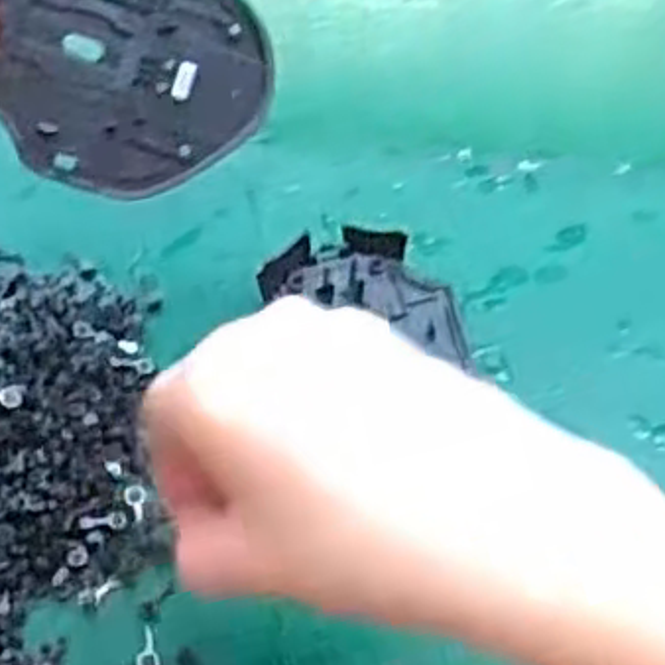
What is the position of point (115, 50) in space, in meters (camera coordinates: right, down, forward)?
(-0.062, -0.080, 0.331)

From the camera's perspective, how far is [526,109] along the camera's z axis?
0.48 m

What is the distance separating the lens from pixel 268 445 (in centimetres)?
28.0

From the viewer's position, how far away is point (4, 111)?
325 mm

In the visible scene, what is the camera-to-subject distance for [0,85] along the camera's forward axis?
32.5 cm

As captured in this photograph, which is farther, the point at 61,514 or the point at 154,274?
the point at 154,274

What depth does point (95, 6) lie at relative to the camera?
329mm

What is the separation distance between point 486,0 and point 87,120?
244mm

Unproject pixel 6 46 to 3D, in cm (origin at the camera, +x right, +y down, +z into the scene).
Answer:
(-9.1, -8.0, 32.6)

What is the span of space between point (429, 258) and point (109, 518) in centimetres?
15.0

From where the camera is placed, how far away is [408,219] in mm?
445

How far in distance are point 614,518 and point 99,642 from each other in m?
0.17

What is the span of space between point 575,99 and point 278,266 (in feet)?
0.49

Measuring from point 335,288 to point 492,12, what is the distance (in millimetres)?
164

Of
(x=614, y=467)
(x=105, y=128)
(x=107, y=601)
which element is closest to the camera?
(x=614, y=467)

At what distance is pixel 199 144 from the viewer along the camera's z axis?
1.107 ft

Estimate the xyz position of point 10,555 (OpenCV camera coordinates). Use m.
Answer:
(-0.102, 0.071, 0.372)

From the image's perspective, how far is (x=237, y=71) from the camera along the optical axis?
0.34m

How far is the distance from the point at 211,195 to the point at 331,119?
2.51 inches

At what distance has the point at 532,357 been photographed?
1.401 feet

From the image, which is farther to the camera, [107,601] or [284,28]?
[284,28]

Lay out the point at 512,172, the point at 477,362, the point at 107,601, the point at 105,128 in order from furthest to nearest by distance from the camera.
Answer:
the point at 512,172 → the point at 477,362 → the point at 107,601 → the point at 105,128
